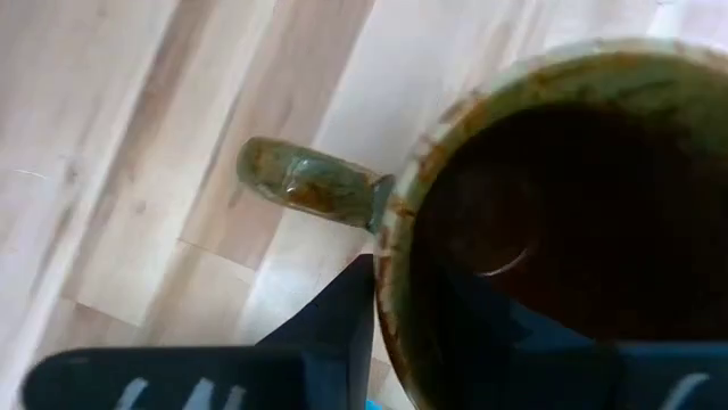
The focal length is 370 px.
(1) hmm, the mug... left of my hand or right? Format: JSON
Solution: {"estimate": "right"}
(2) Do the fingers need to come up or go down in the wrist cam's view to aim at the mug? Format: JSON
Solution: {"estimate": "up"}
